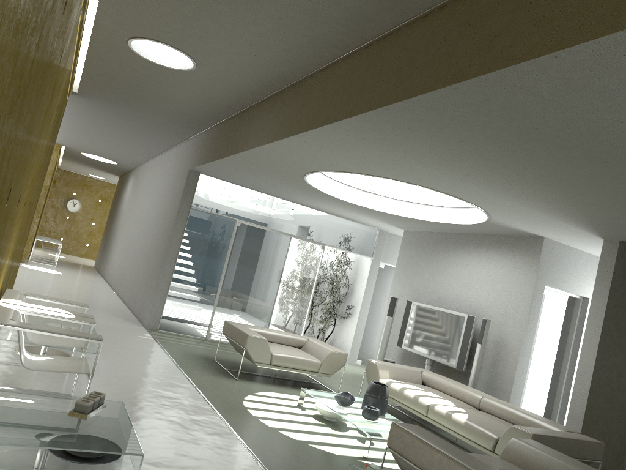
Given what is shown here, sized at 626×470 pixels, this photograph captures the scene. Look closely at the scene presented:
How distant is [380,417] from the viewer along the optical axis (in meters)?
5.67

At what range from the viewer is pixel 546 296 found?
744 centimetres

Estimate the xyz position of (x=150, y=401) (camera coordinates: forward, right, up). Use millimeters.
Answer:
(4893, -1465, -1503)

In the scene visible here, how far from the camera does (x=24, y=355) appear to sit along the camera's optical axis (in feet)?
12.9

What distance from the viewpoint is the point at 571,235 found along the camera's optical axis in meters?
6.60

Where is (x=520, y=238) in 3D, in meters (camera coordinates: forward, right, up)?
(7.50, 2.87, -0.05)

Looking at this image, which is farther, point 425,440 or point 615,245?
point 615,245

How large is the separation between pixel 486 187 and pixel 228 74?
9.53ft

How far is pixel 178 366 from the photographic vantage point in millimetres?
6584

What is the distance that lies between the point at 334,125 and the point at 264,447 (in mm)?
2704

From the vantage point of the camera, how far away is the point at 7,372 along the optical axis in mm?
4709

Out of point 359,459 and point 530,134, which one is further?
point 359,459

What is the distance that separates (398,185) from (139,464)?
214 inches

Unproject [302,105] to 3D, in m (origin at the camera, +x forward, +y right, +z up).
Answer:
(5.17, -0.10, 1.23)

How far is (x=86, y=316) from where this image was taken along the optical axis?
4.51 metres

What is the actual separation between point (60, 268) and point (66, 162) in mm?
5126

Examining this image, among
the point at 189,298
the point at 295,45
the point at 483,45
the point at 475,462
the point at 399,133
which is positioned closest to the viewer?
the point at 483,45

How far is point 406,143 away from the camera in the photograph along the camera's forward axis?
14.8 feet

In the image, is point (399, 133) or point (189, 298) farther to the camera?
point (189, 298)

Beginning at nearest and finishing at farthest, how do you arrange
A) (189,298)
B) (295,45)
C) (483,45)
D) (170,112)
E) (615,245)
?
(483,45), (295,45), (615,245), (170,112), (189,298)

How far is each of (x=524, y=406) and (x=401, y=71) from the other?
549 cm

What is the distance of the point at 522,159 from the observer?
13.7ft

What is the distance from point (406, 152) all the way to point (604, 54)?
2.42 metres
